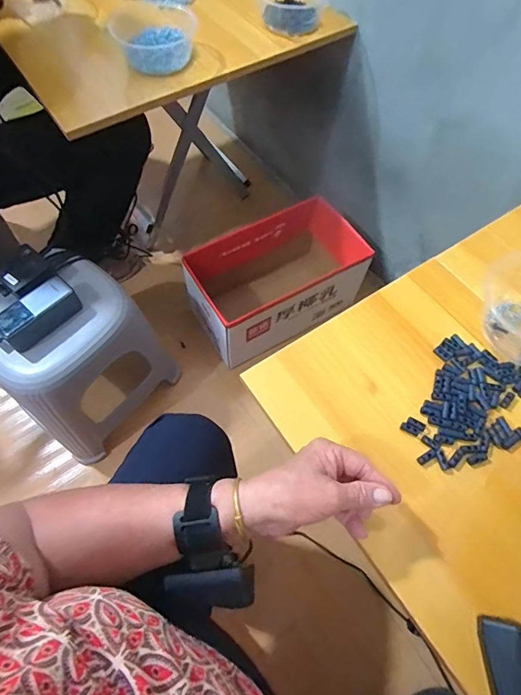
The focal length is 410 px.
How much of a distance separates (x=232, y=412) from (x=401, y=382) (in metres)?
0.508

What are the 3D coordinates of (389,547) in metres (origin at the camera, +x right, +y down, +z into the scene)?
(0.115, 0.178, 0.369)

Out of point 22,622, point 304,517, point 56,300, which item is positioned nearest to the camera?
point 22,622

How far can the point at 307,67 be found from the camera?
40.16 inches

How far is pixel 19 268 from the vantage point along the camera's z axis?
66.8cm

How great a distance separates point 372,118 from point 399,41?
0.445ft

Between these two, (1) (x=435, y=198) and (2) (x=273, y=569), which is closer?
(2) (x=273, y=569)

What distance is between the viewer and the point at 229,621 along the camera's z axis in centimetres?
70.9

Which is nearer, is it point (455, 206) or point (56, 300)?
point (56, 300)

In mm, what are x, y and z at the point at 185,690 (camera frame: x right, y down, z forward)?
(-42, 191, 227)

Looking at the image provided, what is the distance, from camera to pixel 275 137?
1221 millimetres

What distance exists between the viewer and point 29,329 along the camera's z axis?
62.8 cm

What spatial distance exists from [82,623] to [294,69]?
1.213 m

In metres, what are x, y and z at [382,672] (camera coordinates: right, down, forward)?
(0.202, 0.538, 0.684)

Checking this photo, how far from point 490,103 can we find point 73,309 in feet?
2.476

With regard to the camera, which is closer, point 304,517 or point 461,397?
point 304,517

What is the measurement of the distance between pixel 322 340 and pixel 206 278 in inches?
20.86

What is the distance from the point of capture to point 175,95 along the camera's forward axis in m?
0.668

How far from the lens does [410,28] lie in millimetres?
670

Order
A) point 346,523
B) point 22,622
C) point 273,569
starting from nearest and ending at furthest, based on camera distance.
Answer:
point 22,622
point 346,523
point 273,569

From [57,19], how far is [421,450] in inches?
38.63

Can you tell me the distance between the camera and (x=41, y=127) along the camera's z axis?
69.5cm

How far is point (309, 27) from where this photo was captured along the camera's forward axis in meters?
0.746
